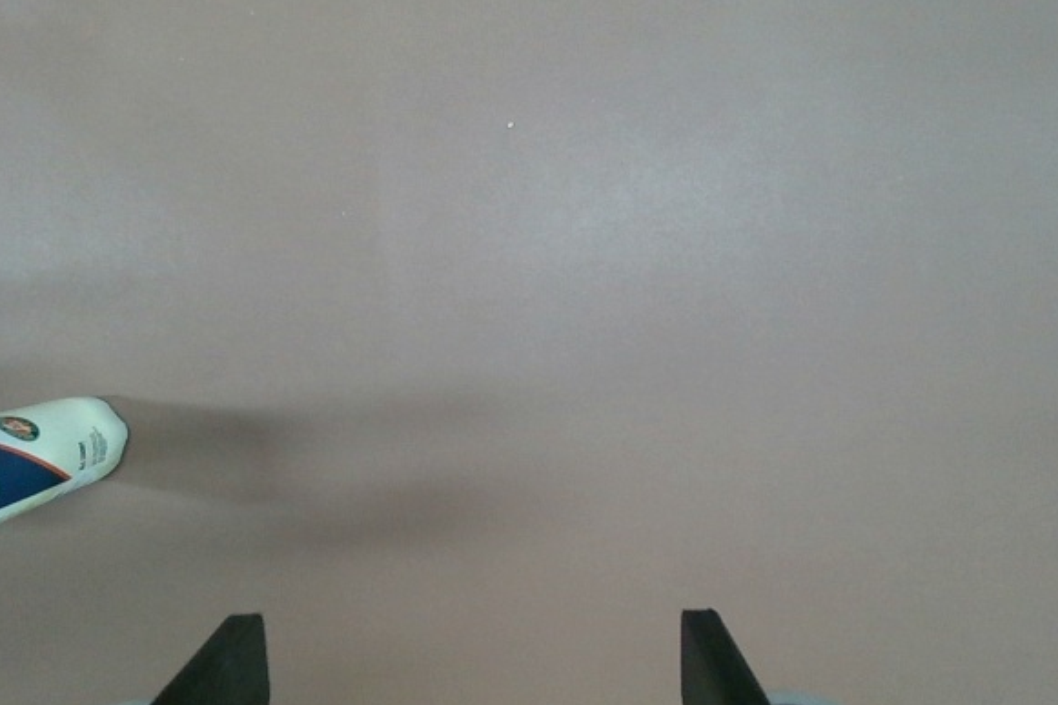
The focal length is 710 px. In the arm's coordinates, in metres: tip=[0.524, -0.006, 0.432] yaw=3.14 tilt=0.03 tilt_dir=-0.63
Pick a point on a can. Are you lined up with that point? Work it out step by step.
Can: pixel (4, 463)
Going straight down, the gripper lands at: (516, 387)
Offset right in the image ≈ -0.328 m
Offset up in the image ≈ -0.028 m
Image right, in the arm's axes = (cos(yaw), sin(yaw)) = (cos(3.14), sin(3.14)) = (-1.000, 0.002)
Image up, in the arm's axes = (-sin(yaw), cos(yaw)) = (-0.002, -1.000)
Move = offset right × image right + offset up × image up = -0.328 × (-1.000, 0.002) + (-0.028) × (-0.002, -1.000) = (0.328, 0.027) m
New position = tip + move = (0.524, -0.006) + (0.328, 0.027) = (0.852, 0.021) m
Length of the move = √(0.328² + 0.027²) = 0.329 m
Lined up (within 0.02 m)? 0.329 ≥ 0.02, so no
